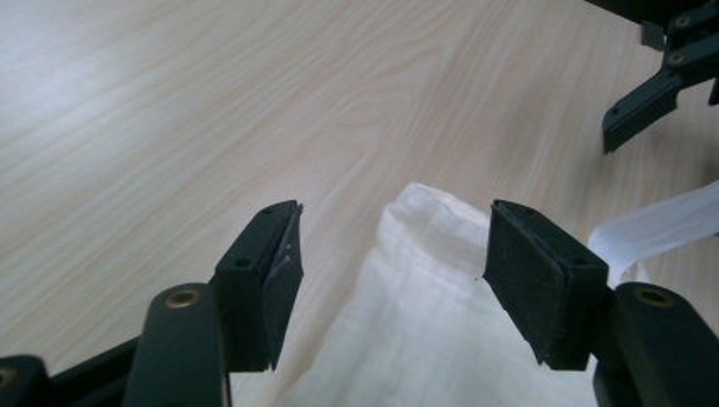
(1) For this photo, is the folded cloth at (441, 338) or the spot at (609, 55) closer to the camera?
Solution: The folded cloth at (441, 338)
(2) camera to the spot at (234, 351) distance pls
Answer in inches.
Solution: ~2.7 inches
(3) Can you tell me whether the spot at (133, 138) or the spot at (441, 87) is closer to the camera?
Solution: The spot at (133, 138)
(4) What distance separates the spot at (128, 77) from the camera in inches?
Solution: ~8.4 inches
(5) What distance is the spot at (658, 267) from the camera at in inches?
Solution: ~7.9 inches
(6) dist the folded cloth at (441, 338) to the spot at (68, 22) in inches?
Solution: ~11.3 inches
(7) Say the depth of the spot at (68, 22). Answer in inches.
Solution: ~9.0 inches
